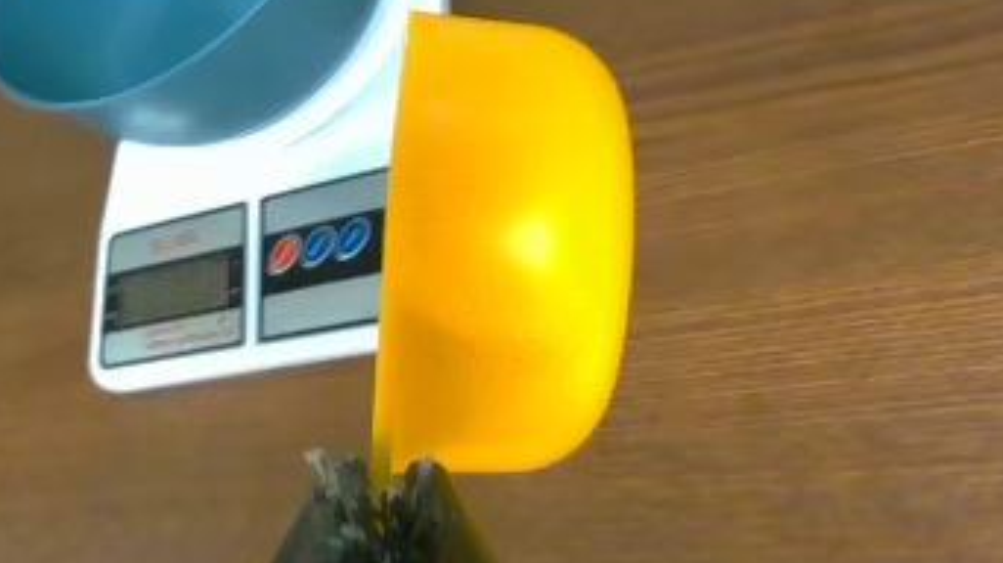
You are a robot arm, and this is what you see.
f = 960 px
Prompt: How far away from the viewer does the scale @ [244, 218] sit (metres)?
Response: Looks like 0.361 metres.

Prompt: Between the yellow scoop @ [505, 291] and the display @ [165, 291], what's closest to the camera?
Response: The yellow scoop is nearer.

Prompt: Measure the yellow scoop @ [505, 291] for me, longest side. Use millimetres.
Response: About 52 millimetres.

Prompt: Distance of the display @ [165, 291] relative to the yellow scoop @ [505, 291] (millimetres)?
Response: Best guess: 285 millimetres.

